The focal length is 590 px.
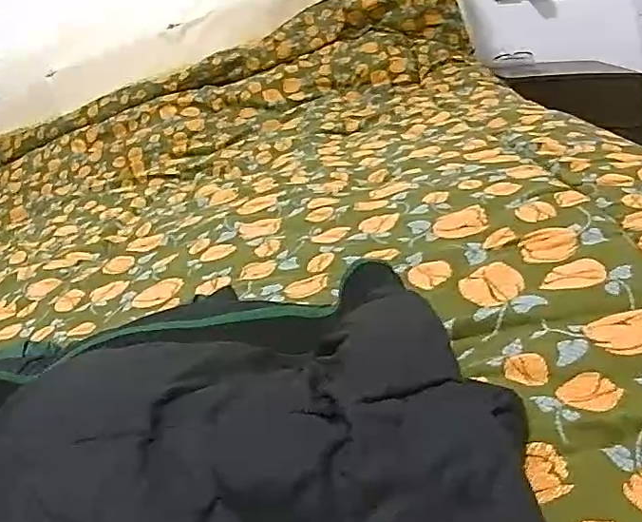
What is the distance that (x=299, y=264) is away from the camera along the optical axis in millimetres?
507

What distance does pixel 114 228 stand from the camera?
899mm

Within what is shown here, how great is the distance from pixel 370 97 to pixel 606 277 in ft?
3.532

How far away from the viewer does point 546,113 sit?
0.850m

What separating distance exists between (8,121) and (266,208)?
1.496 m

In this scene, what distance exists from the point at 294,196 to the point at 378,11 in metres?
1.039

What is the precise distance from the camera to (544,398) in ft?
0.905

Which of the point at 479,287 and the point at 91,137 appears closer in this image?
the point at 479,287

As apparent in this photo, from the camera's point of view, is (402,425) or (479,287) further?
(479,287)

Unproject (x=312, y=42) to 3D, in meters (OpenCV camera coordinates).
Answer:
(-0.002, -0.605, 1.534)

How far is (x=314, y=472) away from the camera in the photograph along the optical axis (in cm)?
14.6

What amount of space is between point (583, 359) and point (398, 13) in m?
1.404

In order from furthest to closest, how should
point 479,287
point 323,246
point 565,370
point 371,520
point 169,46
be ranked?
point 169,46 → point 323,246 → point 479,287 → point 565,370 → point 371,520

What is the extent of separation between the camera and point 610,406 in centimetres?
25.8

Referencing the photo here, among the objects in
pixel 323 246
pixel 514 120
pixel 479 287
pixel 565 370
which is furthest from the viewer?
pixel 514 120

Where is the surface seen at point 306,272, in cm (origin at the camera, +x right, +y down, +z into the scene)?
(-1.2, 1.0, 49.2)

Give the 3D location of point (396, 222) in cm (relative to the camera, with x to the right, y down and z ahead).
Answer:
(6.9, -3.7, 54.1)

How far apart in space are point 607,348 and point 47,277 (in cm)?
65.3

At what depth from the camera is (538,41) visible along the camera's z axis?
1.765 m

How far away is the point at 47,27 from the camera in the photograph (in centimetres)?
176.1

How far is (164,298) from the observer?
0.534 m

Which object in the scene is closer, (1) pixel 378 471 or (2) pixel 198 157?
(1) pixel 378 471

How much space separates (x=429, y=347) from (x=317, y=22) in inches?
59.74
